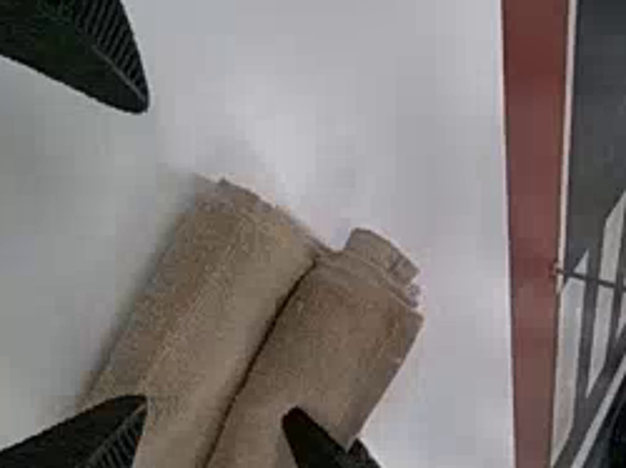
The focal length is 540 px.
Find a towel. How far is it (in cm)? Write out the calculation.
Location: (336, 346)
Edge pixels: (250, 370), (356, 431)
Size in the image = sqrt((356 - 250)^2 + (431 - 370)^2) = 122 px
True size: about 7.0 cm
Distance from the camera = focal length * true size / size in the image = 540 * 7.0 / 122 = 31.0 cm
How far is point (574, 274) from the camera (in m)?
3.640
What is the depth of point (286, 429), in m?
0.296
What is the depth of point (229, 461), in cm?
29.2
